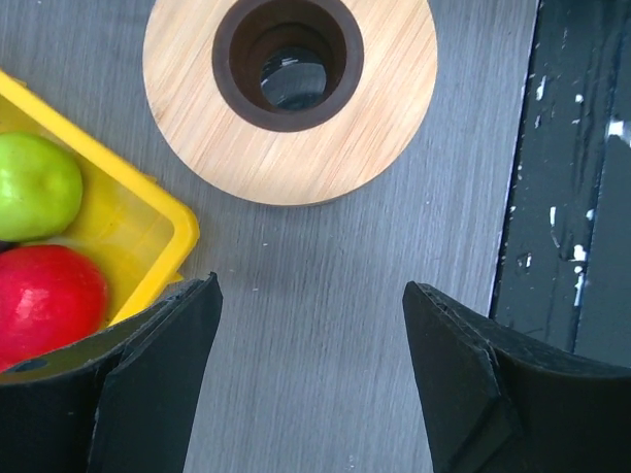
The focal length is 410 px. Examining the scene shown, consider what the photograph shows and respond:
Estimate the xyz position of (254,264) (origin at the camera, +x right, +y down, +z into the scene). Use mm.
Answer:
(-46, 21, 305)

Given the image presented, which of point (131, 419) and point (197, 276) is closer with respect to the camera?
point (131, 419)

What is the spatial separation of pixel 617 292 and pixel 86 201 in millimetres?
400

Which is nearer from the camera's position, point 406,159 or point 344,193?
point 344,193

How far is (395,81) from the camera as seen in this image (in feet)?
0.525

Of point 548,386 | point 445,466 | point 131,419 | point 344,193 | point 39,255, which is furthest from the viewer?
point 39,255

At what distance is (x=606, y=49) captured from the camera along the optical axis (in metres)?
0.293

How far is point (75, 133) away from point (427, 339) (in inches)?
9.48

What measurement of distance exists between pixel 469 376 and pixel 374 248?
0.699ft

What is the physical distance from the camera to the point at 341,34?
0.162 m

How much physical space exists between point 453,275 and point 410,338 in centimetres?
17.1

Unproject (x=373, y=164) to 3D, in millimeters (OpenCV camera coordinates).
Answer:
(23, -28, 160)

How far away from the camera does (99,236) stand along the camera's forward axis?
308mm

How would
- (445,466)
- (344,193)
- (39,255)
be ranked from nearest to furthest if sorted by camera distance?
(445,466)
(344,193)
(39,255)

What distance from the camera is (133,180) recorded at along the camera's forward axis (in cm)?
24.7

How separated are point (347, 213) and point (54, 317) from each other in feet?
0.671

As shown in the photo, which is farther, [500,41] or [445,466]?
[500,41]

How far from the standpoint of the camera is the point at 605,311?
0.289 metres

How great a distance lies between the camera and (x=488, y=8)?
0.981 feet

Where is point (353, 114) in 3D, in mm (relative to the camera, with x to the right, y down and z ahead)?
(15, -48, 161)

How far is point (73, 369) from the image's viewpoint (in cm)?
7.0

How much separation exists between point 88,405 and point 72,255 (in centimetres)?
24.4

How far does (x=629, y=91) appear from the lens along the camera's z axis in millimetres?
290
